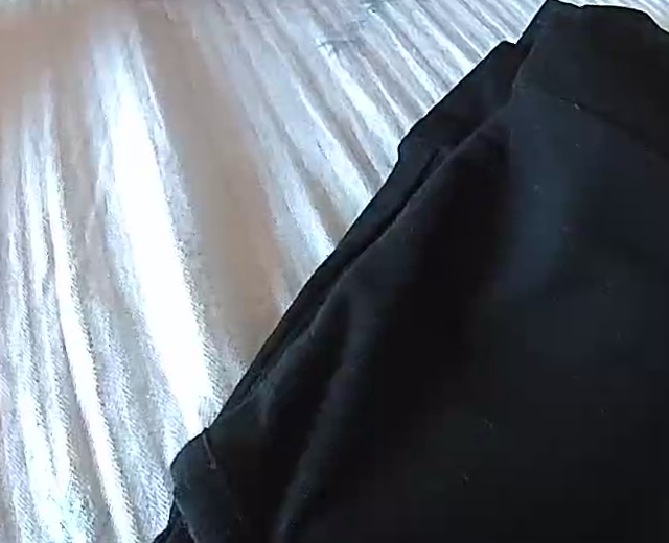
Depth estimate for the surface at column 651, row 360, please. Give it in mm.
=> 132
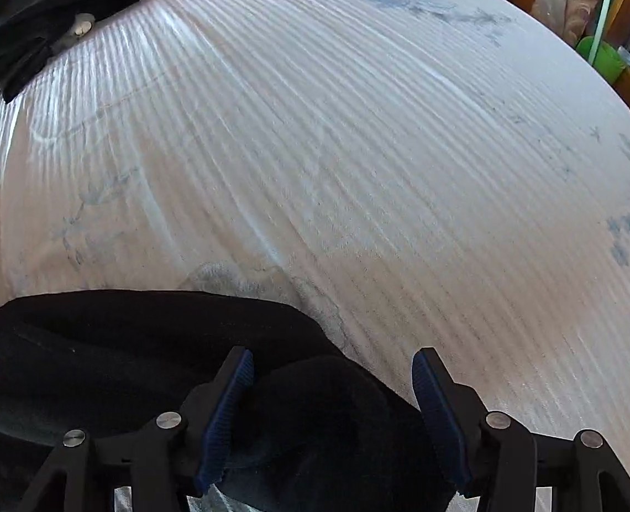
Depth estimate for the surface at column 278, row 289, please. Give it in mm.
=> 153
